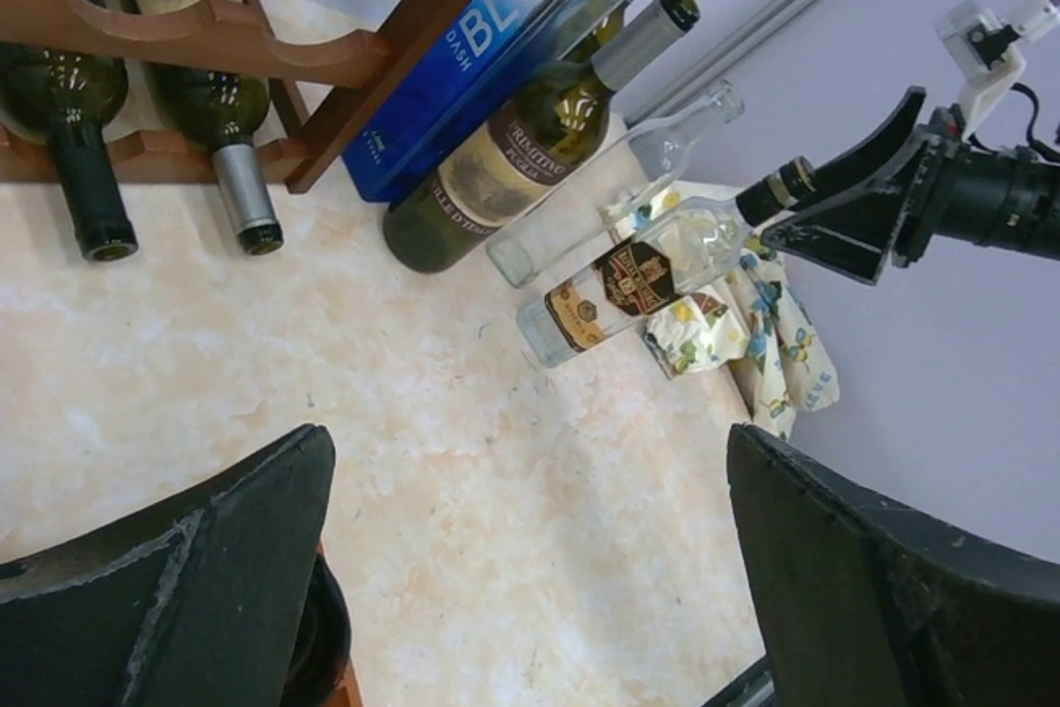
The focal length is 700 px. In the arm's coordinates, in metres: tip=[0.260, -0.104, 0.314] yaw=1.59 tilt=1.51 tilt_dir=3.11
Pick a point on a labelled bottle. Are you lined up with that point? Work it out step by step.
Labelled bottle: at (679, 253)
Where the gripper would land if lowered straight down: (132, 664)
Error right in the picture ~ 0.262 m
Error up in the picture ~ 0.303 m
Picture right, in the arm's axes = (cos(yaw), sin(yaw)) = (cos(1.59), sin(1.59)) = (-0.019, 1.000)
Picture up, in the arm's axes = (-sin(yaw), cos(yaw)) = (-1.000, -0.019)
Move = error right * picture right + error up * picture up = 0.262 * (-0.019, 1.000) + 0.303 * (-1.000, -0.019) = (-0.308, 0.256) m
Goal = tip + move = (0.260, -0.104) + (-0.308, 0.256) = (-0.048, 0.152) m
Distance to move = sqrt((-0.308)**2 + 0.256**2) = 0.400 m
Lined up (within 0.02 m)? 0.400 >= 0.02, so no
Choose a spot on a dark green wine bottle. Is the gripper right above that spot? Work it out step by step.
Dark green wine bottle: at (59, 91)
Where the gripper would land if lowered straight down: (132, 664)
Error right in the picture ~ -0.138 m
Error up in the picture ~ 0.267 m
Picture right, in the arm's axes = (cos(yaw), sin(yaw)) = (cos(1.59), sin(1.59)) = (-0.019, 1.000)
Picture up, in the arm's axes = (-sin(yaw), cos(yaw)) = (-1.000, -0.019)
Move = error right * picture right + error up * picture up = -0.138 * (-0.019, 1.000) + 0.267 * (-1.000, -0.019) = (-0.264, -0.143) m
Goal = tip + move = (0.260, -0.104) + (-0.264, -0.143) = (-0.004, -0.247) m
Distance to move = sqrt((-0.264)**2 + (-0.143)**2) = 0.300 m
Lined up (within 0.02 m)? 0.300 >= 0.02, so no
